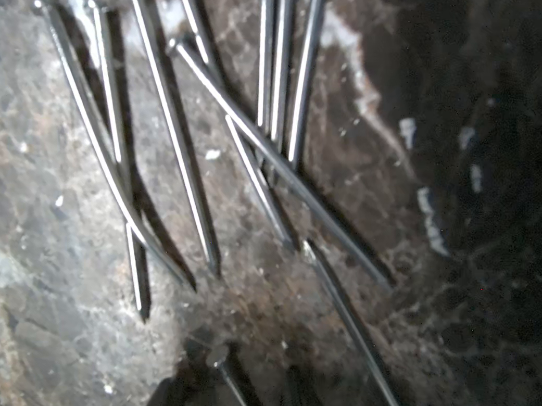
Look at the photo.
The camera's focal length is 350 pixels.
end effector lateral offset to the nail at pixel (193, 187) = 0.9 centimeters left.
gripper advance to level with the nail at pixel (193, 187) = 1.4 centimeters.
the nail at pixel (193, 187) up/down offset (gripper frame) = 5.0 centimeters up.
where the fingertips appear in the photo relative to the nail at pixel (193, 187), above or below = Below.
